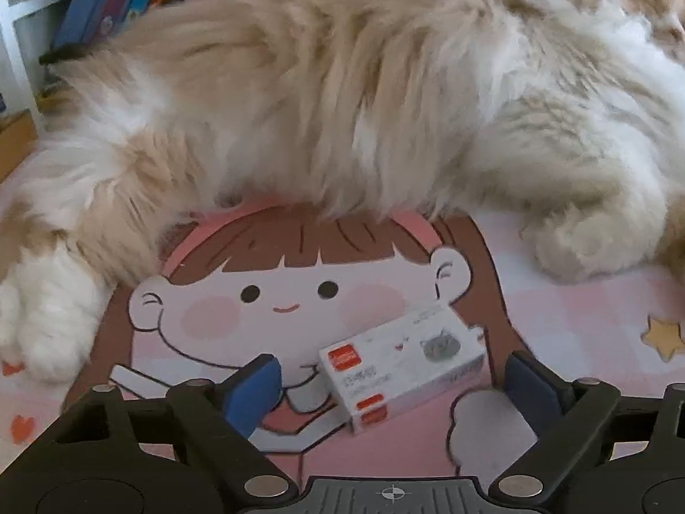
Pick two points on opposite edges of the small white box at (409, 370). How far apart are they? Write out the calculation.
Actual size ≈ 3.2 cm
Opposite edges: (388, 322), (423, 401)
Size in the image = √((423 − 388)² + (401 − 322)²) = 86 px
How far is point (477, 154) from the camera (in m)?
0.206
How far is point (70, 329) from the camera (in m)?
0.154
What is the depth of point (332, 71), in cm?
19.2
